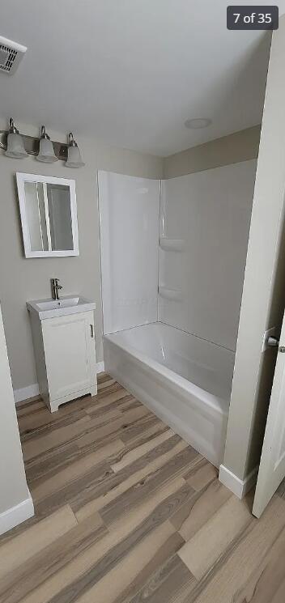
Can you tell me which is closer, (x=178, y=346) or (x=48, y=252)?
(x=48, y=252)

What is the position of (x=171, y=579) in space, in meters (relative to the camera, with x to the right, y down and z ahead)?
(0.12, 1.18, 1.07)

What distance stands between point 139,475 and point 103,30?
2.22m

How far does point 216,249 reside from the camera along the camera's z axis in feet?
7.32

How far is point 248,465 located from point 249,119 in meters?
2.19

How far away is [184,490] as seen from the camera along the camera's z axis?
1437 millimetres

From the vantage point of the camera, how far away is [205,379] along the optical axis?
7.94 ft

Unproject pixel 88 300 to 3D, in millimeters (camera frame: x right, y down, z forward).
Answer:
(-481, -7, 2244)

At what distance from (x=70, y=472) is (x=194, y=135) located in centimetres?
260

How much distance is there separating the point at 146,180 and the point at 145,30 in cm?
154

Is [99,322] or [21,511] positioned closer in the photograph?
[21,511]

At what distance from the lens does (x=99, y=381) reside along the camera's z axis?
2.54m

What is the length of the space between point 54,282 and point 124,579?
186 cm

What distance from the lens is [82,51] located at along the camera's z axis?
112cm

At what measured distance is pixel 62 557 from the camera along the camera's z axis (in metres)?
1.14

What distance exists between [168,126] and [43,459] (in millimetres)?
2492

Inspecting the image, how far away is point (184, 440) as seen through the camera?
1792 mm

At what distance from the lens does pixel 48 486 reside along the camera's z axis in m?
1.47

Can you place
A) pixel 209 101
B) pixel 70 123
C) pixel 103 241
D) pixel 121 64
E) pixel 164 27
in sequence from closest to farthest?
pixel 164 27, pixel 121 64, pixel 209 101, pixel 70 123, pixel 103 241

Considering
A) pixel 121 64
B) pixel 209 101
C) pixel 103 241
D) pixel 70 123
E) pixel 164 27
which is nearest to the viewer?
pixel 164 27

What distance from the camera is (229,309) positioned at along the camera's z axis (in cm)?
221

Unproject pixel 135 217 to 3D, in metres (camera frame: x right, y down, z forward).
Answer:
(-0.07, -0.85, 2.55)
